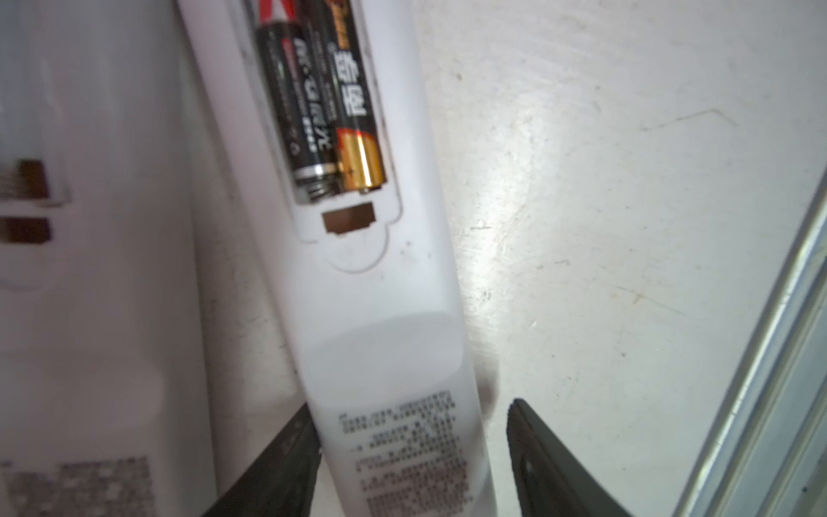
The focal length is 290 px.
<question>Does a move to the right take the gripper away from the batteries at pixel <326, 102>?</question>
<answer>yes</answer>
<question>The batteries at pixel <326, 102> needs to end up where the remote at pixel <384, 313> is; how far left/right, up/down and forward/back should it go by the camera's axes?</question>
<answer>right by 0.012m, down by 0.046m, forward by 0.010m</answer>
